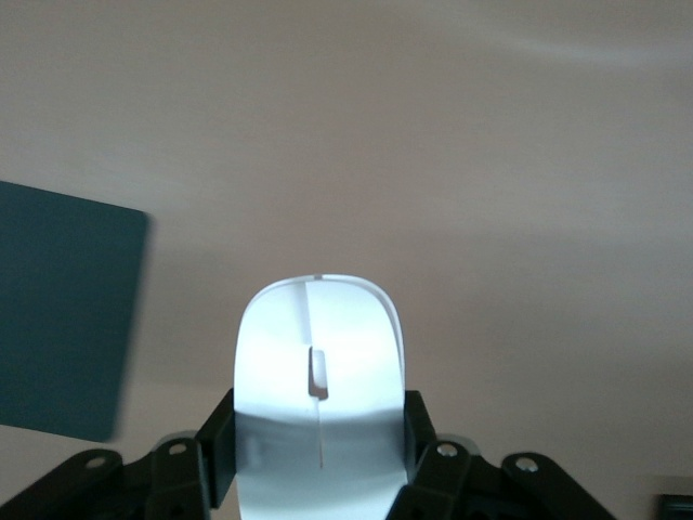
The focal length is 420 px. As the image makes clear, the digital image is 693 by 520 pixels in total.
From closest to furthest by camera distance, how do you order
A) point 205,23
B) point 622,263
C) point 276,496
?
point 276,496, point 205,23, point 622,263

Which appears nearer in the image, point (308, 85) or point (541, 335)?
point (308, 85)

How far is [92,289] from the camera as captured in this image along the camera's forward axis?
354 mm

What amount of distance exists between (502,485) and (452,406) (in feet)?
0.96

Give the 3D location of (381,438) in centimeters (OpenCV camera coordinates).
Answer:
(1.1, 5.8, 14.0)

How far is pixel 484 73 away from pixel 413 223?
0.14 meters

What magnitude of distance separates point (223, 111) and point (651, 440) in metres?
0.49

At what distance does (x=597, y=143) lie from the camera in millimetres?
363

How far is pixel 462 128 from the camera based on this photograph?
356mm

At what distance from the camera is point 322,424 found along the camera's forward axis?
0.14m

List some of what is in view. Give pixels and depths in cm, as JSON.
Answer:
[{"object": "white mouse", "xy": [319, 369], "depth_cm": 14.0}]

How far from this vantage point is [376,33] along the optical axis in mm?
344

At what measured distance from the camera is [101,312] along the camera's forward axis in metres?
0.36

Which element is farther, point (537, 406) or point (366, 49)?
point (537, 406)

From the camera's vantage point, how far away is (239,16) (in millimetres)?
338

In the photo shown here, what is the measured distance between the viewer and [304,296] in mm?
142

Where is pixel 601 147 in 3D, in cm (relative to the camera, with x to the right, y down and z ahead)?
(22.0, -10.2, 36.3)

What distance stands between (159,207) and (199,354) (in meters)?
0.13
